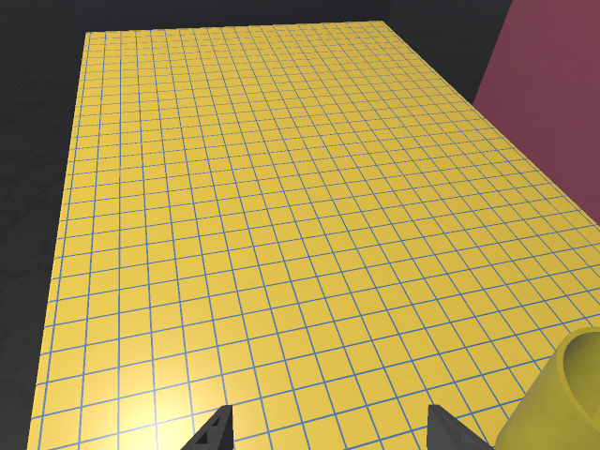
[request] What's the z-distance of the cup located at (555, 403) from the camera?
1) 21.3 cm
2) 39.8 cm
[reply] 1
[request] What is the depth value of the surface at (16, 447)?
1) 868.5 cm
2) 84.3 cm
3) 183.4 cm
4) 399.1 cm
[reply] 2
[request] Distance from camera: which is greater, the surface at (121, 186) or the surface at (160, 407)?
1) the surface at (160, 407)
2) the surface at (121, 186)
[reply] 2
[request] How far from the camera would you say the surface at (157, 299) is?
1) 35.1 cm
2) 21.1 cm
3) 7.6 cm
4) 12.7 cm
[reply] 1
[request] From the cup located at (555, 403), how far is the surface at (16, 447)?
1) 98.5 cm
2) 138.0 cm
[reply] 1
[request] Which is closer to where the photo was taken from, the surface at (295, 6) or the surface at (293, 190)?
1) the surface at (293, 190)
2) the surface at (295, 6)
[reply] 1
[request] So how far away from us is the surface at (155, 166) in this picture?
1) 47.0 cm
2) 90.7 cm
[reply] 1
